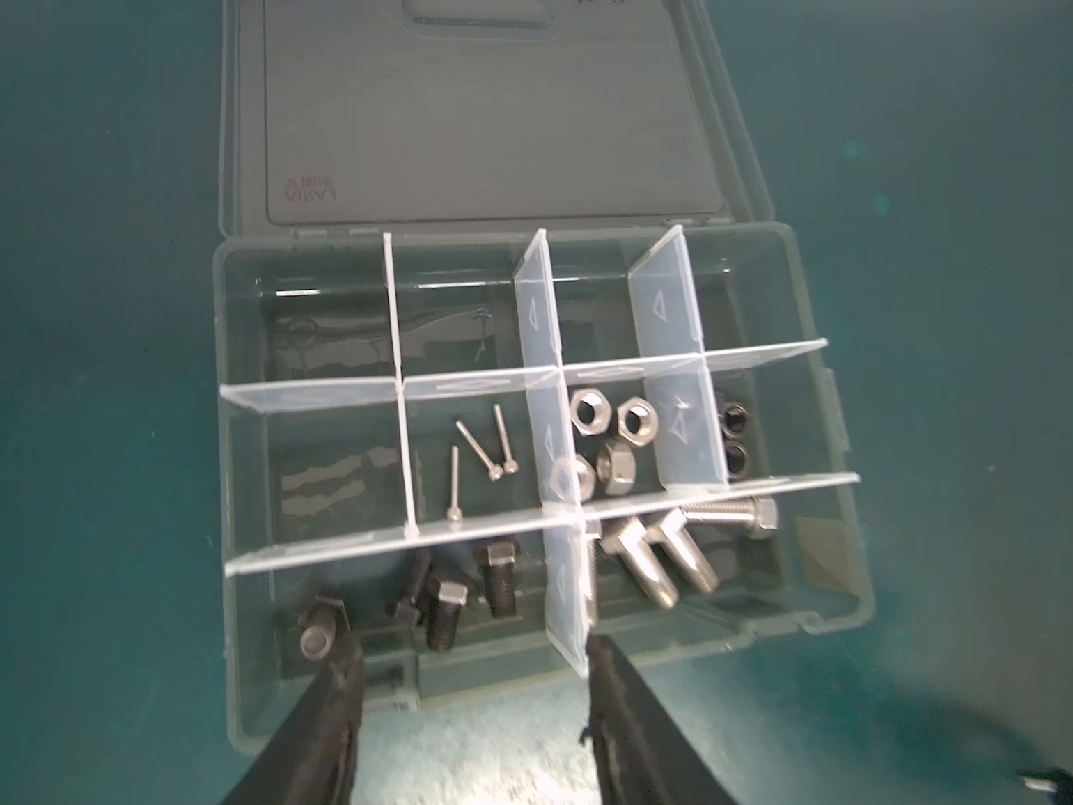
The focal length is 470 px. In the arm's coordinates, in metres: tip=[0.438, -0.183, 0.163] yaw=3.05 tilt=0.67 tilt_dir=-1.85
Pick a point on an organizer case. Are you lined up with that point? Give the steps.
Organizer case: at (835, 573)
Going straight down, the gripper lands at: (426, 573)
Error right in the picture ≈ 0.211 m
Error up in the picture ≈ -0.003 m
Picture right, in the arm's axes = (cos(yaw), sin(yaw)) = (cos(3.05), sin(3.05)) = (-0.996, 0.091)
Picture up, in the arm's axes = (-sin(yaw), cos(yaw)) = (-0.091, -0.996)
Move = error right × picture right + error up × picture up = 0.211 × (-0.996, 0.091) + (-0.003) × (-0.091, -0.996) = (-0.210, 0.022) m
Target = tip + move = (0.438, -0.183) + (-0.210, 0.022) = (0.228, -0.161) m
Distance to move = √((-0.210)² + 0.022²) = 0.211 m
Lined up (within 0.02 m)? 0.211 ≥ 0.02, so no
